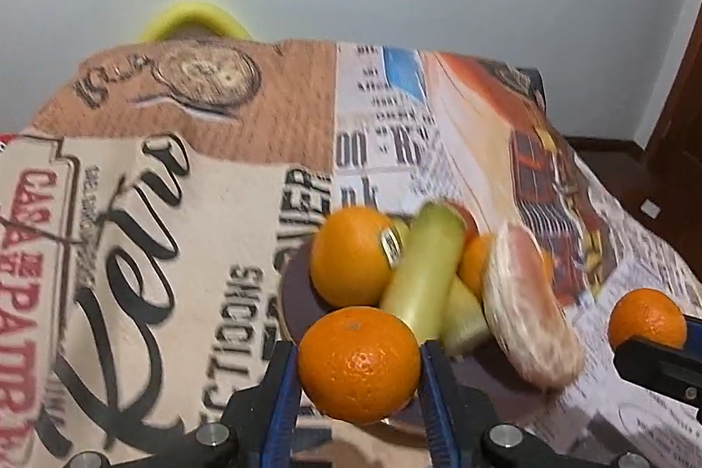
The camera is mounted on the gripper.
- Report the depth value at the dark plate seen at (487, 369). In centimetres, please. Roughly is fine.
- Approximately 25 cm
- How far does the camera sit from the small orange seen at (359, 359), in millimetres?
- Approximately 104 mm
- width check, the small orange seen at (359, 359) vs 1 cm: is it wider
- Yes
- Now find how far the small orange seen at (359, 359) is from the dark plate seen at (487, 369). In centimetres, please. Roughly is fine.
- Approximately 17 cm
